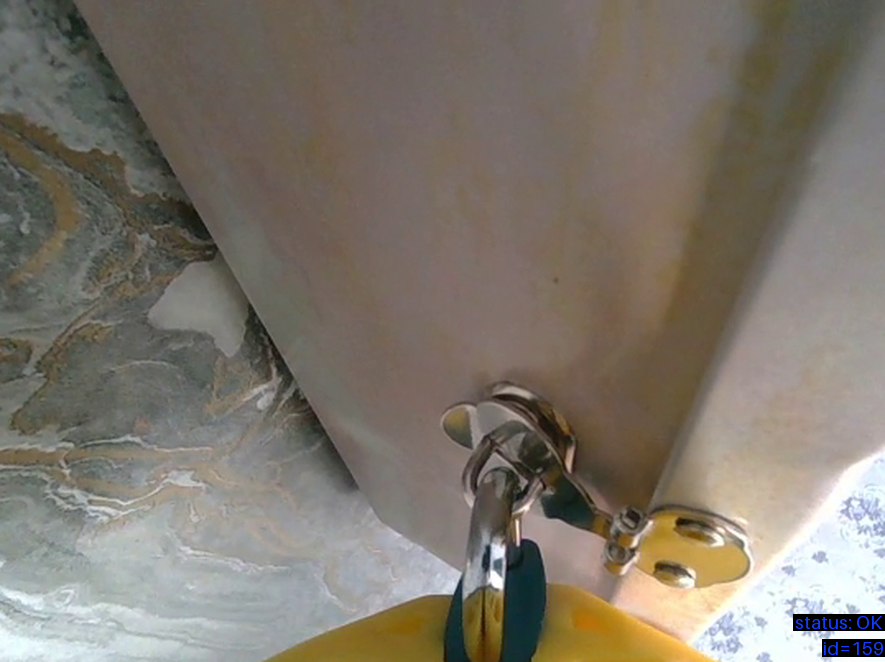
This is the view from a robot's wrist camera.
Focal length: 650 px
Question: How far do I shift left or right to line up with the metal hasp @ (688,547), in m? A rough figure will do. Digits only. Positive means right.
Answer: 0.02

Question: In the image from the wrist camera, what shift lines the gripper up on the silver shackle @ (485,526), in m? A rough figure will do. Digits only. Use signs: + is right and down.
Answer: 0.00, -0.03

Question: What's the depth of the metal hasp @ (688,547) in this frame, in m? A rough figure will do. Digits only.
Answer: 0.07

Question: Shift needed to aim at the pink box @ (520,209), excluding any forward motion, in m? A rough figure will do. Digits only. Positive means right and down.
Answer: 0.00, -0.06

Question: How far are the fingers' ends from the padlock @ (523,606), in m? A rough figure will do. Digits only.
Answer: 0.02

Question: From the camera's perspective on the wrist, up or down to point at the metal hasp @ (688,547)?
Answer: up

